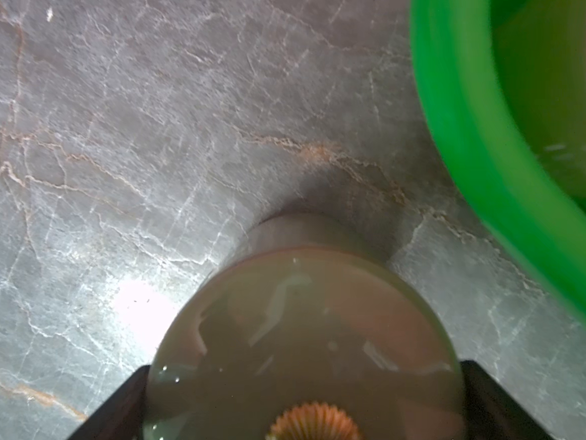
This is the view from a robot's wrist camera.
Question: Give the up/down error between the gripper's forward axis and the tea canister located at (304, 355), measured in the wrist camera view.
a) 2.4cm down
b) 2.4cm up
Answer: b

